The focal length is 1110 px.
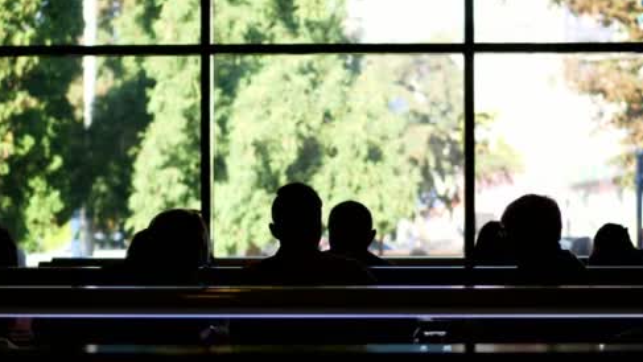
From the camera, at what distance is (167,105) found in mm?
7012

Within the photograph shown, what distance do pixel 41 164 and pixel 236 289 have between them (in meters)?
5.09

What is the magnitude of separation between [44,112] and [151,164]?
752 millimetres

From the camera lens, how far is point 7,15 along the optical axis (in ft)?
23.0

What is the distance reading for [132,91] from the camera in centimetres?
700

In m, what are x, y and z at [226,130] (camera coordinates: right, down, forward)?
(-0.60, -0.32, 7.01)

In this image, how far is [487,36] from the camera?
6938 millimetres

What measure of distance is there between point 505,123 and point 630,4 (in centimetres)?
107

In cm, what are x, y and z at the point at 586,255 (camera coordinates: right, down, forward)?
(167, 47, 702)

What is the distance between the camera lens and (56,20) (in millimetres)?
7000

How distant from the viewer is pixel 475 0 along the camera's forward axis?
695cm

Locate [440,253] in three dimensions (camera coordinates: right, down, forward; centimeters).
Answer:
(74, 45, 695)

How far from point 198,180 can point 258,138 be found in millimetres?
459

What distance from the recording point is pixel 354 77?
693 cm

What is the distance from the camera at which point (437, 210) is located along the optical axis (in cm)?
694

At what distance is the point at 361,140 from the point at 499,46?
1.03 metres

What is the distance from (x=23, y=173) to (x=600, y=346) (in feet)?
21.8

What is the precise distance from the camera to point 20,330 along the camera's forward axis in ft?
13.0
